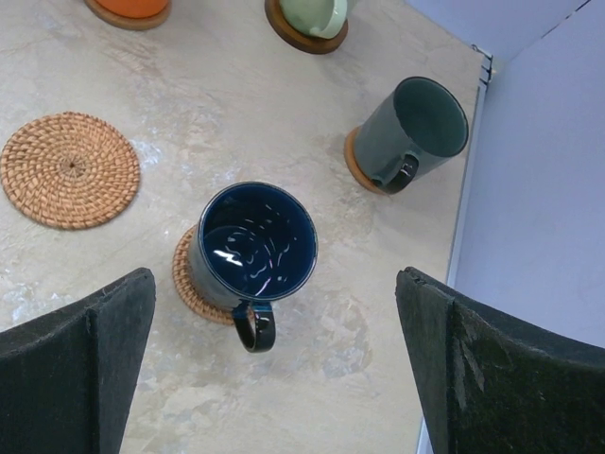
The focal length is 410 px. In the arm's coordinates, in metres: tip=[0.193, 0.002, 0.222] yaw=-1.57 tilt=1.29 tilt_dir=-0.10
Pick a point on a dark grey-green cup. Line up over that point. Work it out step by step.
Dark grey-green cup: pixel (393, 137)
Where the gripper would land: (192, 342)
Offset right in the image ≈ 0.164 m
Offset up in the image ≈ 0.187 m
Image right, in the arm's axes = (cos(yaw), sin(yaw)) = (cos(-1.57), sin(-1.57)) = (0.001, -1.000)
Image up, in the arm's axes = (-sin(yaw), cos(yaw)) = (1.000, 0.001)
Move = offset right · image right + offset up · image up = 0.164 · (0.001, -1.000) + 0.187 · (1.000, 0.001) = (0.187, -0.164) m
New position = tip + move = (0.193, 0.002) + (0.187, -0.164) = (0.380, -0.162) m
Length of the move = √(0.187² + (-0.164)²) = 0.249 m
Lined up already (within 0.02 m)? 0.249 ≥ 0.02, so no
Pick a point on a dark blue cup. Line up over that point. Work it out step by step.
Dark blue cup: pixel (253, 241)
Where the gripper would land: (192, 342)
Offset right in the image ≈ 0.045 m
Offset up in the image ≈ 0.088 m
Image right, in the arm's axes = (cos(yaw), sin(yaw)) = (cos(-1.57), sin(-1.57)) = (0.001, -1.000)
Image up, in the arm's axes = (-sin(yaw), cos(yaw)) = (1.000, 0.001)
Move = offset right · image right + offset up · image up = 0.045 · (0.001, -1.000) + 0.088 · (1.000, 0.001) = (0.088, -0.045) m
New position = tip + move = (0.193, 0.002) + (0.088, -0.045) = (0.281, -0.043) m
Length of the move = √(0.088² + (-0.045)²) = 0.099 m
Lined up already (within 0.02 m)? 0.099 ≥ 0.02, so no
